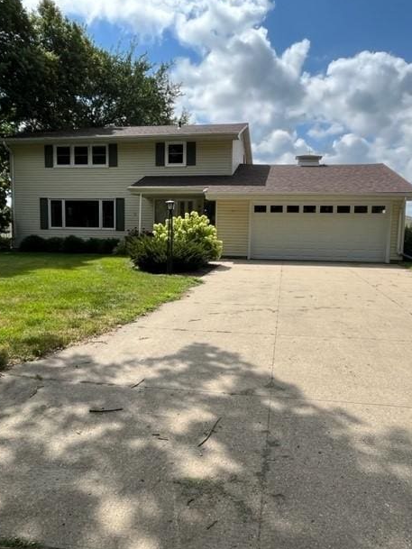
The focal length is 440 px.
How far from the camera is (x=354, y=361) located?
4.67 m

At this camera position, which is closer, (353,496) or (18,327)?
(353,496)

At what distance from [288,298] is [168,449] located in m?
6.08

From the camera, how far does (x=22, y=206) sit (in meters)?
20.6

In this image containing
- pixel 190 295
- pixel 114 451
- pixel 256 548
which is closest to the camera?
pixel 256 548

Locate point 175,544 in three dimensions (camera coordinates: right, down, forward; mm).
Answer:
(-138, 1217, 1960)

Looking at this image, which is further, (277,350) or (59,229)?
(59,229)

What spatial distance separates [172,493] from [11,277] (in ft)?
28.6

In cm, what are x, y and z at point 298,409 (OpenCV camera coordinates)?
(72, 105, 339)

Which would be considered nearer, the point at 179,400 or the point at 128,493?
the point at 128,493

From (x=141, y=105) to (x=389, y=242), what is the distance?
19.4 meters

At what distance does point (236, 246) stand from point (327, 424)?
14.5 meters

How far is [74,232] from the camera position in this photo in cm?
2002

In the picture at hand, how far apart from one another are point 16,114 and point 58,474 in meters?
25.1

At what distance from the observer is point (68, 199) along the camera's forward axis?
20.0m

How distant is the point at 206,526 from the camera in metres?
2.08

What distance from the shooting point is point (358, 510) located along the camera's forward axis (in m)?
2.19

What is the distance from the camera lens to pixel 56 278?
385 inches

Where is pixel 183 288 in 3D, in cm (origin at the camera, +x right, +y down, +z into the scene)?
(-48, 31, 936)

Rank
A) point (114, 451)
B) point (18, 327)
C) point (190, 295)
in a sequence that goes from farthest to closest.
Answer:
1. point (190, 295)
2. point (18, 327)
3. point (114, 451)

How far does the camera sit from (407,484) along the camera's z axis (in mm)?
2418

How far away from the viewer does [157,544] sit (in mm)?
1952

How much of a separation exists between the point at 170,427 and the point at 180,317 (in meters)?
3.63
